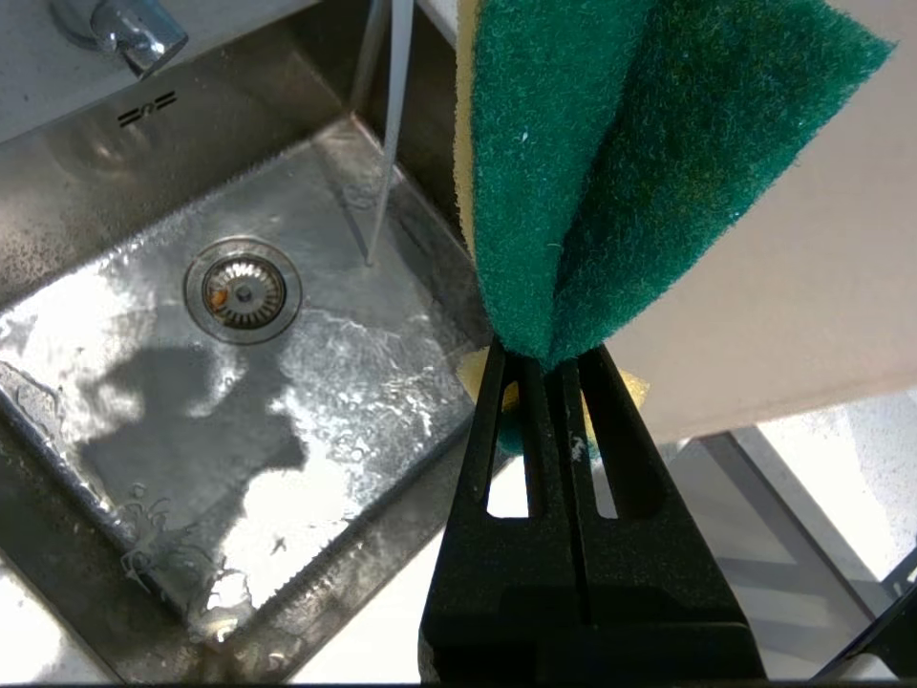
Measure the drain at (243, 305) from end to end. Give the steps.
Real span ≈ 11.4 cm
Opposite edges: (243, 238), (243, 343)
Span in pixels = 343 - 238 = 105 px
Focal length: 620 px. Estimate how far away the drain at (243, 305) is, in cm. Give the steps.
Depth = focal length × real span / span in pixels = 620 × 11.4 / 105 = 67.3 cm
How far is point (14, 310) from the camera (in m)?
0.57
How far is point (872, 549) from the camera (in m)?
0.59
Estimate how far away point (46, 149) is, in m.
0.44
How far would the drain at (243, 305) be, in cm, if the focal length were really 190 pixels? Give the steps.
Depth = focal length × real span / span in pixels = 190 × 11.4 / 105 = 20.6 cm
